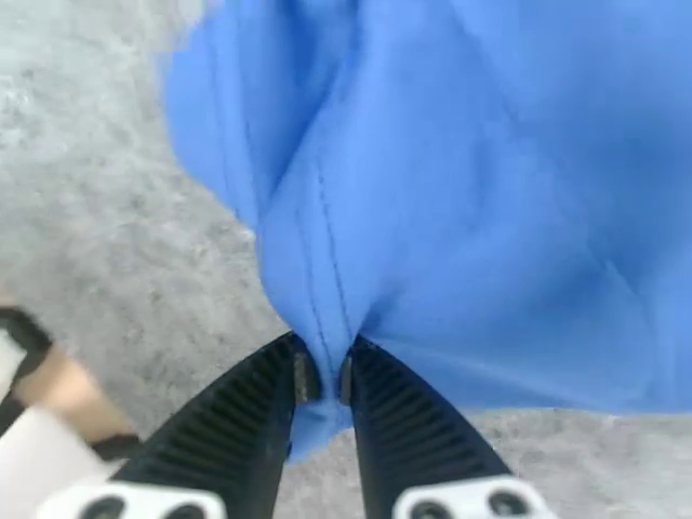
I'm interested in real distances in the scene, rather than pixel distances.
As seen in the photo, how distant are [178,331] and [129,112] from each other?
0.202 feet

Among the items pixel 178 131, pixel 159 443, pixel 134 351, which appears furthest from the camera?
pixel 134 351

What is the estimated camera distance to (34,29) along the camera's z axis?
0.109 metres

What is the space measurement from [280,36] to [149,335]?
9.0 cm

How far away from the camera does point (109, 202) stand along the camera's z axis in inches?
4.96

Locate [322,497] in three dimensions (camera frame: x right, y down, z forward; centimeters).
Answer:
(-0.7, 8.6, 17.6)

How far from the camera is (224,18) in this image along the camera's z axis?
10.8cm

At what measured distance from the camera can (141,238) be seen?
13.1cm

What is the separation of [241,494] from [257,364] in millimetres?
33

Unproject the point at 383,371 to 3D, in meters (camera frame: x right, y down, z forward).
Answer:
(0.010, 0.026, 0.111)

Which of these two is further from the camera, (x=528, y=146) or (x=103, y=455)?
(x=103, y=455)

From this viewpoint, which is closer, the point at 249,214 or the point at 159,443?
the point at 159,443

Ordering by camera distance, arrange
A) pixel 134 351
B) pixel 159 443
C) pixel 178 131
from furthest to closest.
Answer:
pixel 134 351, pixel 178 131, pixel 159 443

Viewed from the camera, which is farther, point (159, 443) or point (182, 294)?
point (182, 294)

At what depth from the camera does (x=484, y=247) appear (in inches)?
5.14

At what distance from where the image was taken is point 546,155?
0.406ft

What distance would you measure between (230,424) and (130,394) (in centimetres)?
7.3

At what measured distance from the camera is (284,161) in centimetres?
11.8

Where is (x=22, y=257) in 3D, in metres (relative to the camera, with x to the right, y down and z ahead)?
(-0.084, 0.001, 0.129)

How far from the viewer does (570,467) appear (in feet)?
0.596

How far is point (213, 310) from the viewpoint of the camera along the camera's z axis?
0.141m

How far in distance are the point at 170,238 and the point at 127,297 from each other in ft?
0.073

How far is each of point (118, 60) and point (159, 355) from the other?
0.081m
